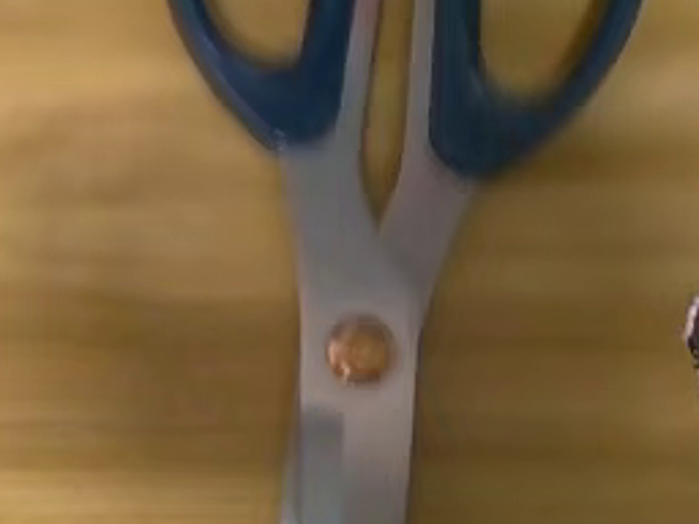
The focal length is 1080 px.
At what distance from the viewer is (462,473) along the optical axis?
15.3 centimetres

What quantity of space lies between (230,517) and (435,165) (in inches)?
2.25

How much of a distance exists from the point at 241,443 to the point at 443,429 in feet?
0.09

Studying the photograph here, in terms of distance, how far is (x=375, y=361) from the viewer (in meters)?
0.15

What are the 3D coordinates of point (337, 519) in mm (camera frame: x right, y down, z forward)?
(-2, 34, 144)

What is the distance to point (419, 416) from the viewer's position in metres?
0.15

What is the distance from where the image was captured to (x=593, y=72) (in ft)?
0.52

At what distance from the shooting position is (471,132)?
154 millimetres

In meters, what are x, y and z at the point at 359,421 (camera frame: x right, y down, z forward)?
(0.001, 0.022, 0.147)

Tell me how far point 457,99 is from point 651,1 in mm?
38

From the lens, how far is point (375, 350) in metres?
0.15

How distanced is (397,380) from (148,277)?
1.52 inches

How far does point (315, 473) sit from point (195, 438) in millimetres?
19

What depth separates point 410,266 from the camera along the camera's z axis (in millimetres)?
152

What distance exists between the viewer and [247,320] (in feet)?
0.51

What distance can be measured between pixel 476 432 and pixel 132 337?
0.05 m

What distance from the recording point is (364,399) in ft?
0.48

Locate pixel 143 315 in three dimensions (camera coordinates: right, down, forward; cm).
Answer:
(-3.0, 0.8, 15.4)
